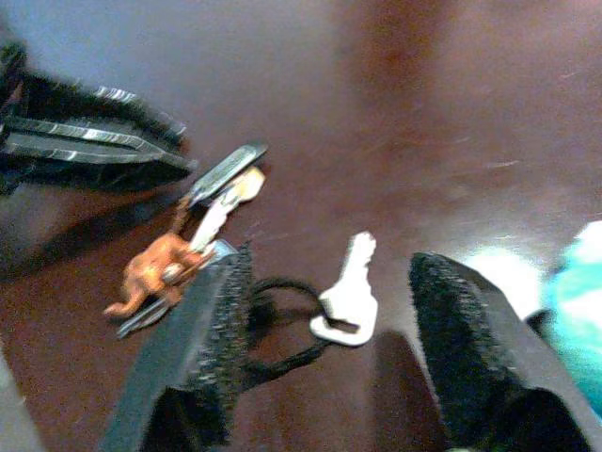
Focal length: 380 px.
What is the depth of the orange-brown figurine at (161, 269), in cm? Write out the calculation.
Physical size ≈ 3.5 cm
Opposite edges: (130, 314), (183, 240)
Apparent size = √((183 − 130)² + (314 − 240)²) = 91 px
Distance = focal length × physical size / apparent size = 380 × 3.5 / 91 = 14.6 cm
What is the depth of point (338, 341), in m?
0.13
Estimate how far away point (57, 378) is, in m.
0.14
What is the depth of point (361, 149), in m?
0.19
